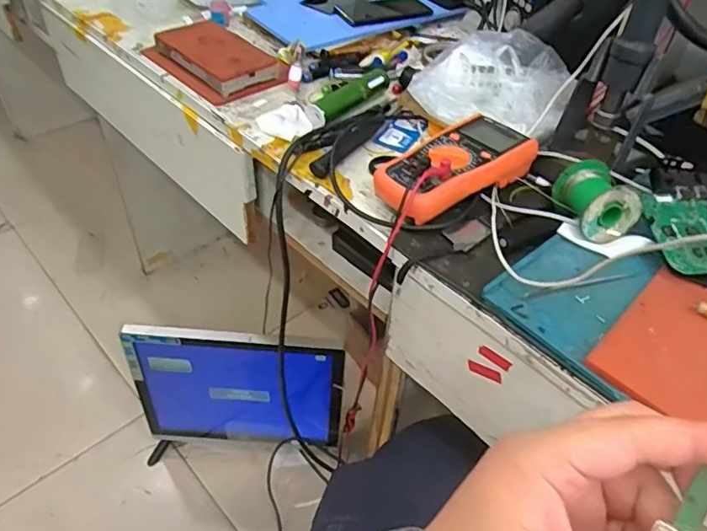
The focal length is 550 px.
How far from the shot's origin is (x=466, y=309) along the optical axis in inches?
20.35

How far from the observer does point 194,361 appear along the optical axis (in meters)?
1.025

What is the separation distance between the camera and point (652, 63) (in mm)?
558

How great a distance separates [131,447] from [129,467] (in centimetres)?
4.9

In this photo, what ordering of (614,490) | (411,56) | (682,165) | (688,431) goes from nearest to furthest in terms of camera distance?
(688,431), (614,490), (682,165), (411,56)

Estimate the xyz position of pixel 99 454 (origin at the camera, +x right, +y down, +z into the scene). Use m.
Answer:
(-0.559, 0.416, 1.214)

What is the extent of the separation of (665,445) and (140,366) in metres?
0.955

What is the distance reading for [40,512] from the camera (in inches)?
44.73

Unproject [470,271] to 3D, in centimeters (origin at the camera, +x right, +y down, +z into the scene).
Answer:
(11.4, 0.6, 53.2)

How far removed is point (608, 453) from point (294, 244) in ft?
2.029

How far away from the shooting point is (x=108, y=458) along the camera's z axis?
121.5 centimetres

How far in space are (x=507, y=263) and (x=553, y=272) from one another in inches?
2.41

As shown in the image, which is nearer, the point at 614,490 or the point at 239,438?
the point at 614,490

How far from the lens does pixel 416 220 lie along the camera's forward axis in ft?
1.839

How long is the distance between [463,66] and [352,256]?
0.980 ft

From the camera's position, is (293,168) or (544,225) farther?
(293,168)

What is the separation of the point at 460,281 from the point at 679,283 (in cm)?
20.6

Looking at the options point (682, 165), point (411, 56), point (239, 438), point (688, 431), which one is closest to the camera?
point (688, 431)

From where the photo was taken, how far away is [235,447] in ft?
3.950

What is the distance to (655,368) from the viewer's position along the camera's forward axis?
0.457 metres

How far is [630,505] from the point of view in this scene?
24.1cm

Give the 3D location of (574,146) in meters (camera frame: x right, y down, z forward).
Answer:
(0.269, -0.145, 0.668)

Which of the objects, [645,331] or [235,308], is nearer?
[645,331]
